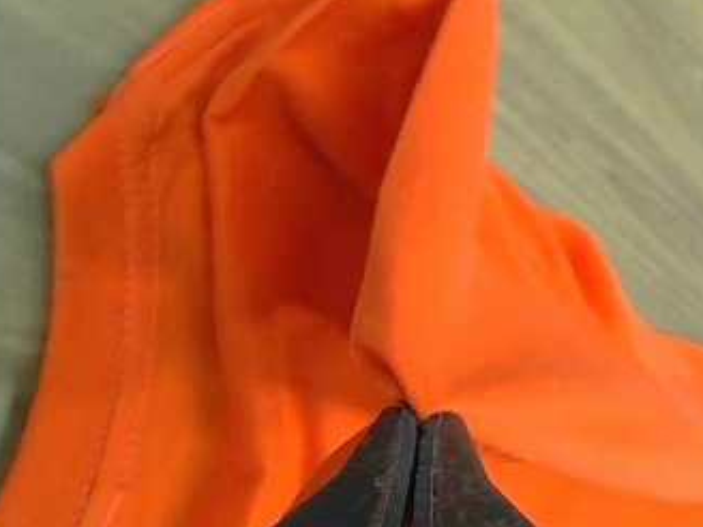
closer one? the surface at (x=50, y=264) / the surface at (x=633, y=311)
(A) the surface at (x=633, y=311)
(B) the surface at (x=50, y=264)
(B)
Is the surface at (x=697, y=198) set back farther from the camera than the surface at (x=260, y=46)?
(A) No
(B) Yes
(B)
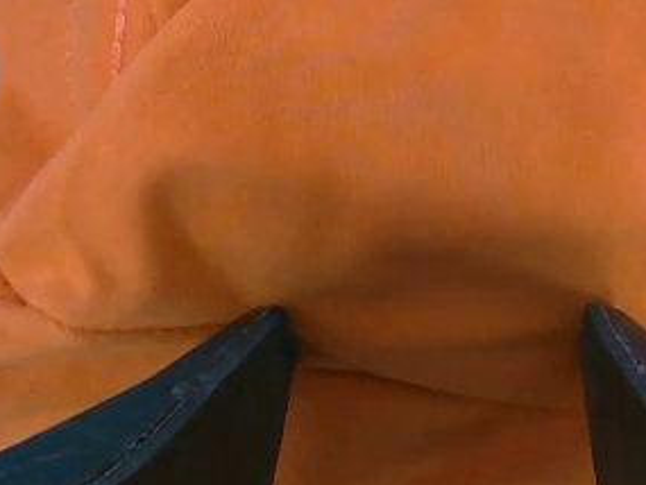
Is the surface at (x=39, y=103) set back farther from the camera than the surface at (x=207, y=449)?
(A) Yes
(B) No
(A)
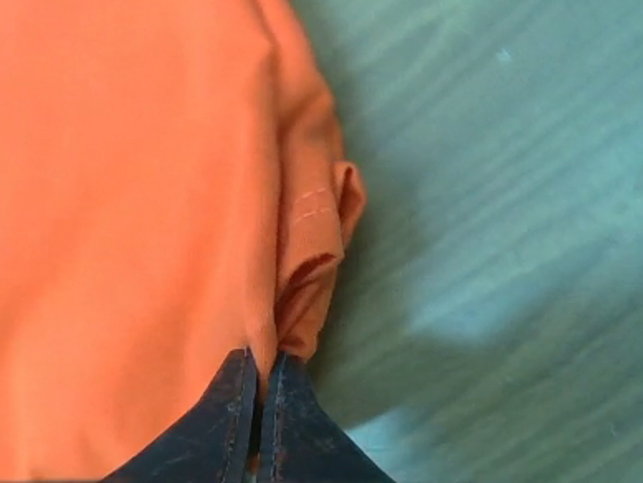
Is the surface at (x=237, y=265) set back farther from the camera than the surface at (x=37, y=252)?
(A) No
(B) Yes
(A)
